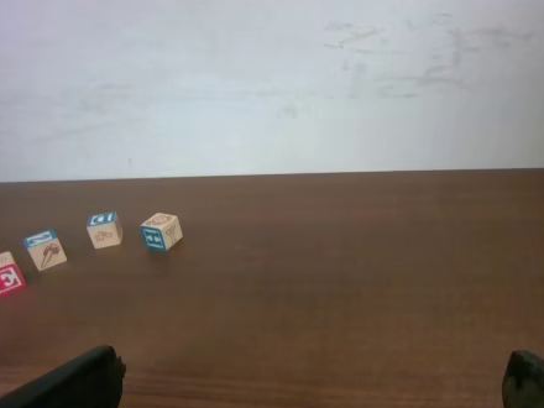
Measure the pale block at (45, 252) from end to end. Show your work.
Real size: about 3.8 cm
Edges: (38, 234), (51, 266)
Apparent size = sqrt((51 - 38)^2 + (266 - 234)^2) = 35 px
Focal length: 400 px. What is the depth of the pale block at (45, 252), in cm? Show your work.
Distance = focal length * real size / apparent size = 400 * 3.8 / 35 = 43.4 cm
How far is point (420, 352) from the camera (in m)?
0.31
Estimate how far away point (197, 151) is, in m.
0.63
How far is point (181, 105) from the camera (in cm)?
59.6
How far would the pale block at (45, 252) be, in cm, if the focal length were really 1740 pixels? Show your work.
Distance = focal length * real size / apparent size = 1740 * 3.8 / 35 = 188.9 cm
